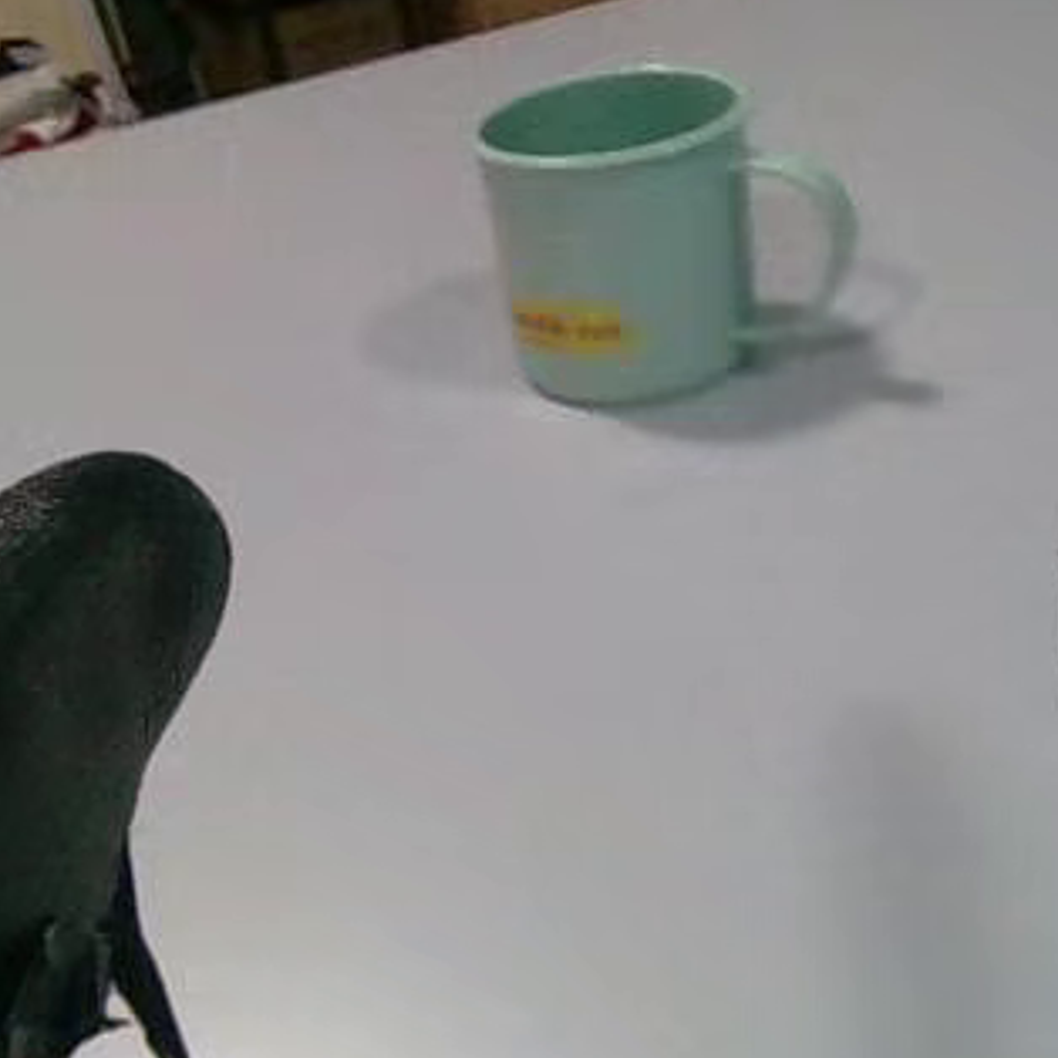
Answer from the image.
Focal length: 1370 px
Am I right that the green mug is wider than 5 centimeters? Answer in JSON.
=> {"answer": true}
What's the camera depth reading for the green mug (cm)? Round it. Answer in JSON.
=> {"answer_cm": 35}
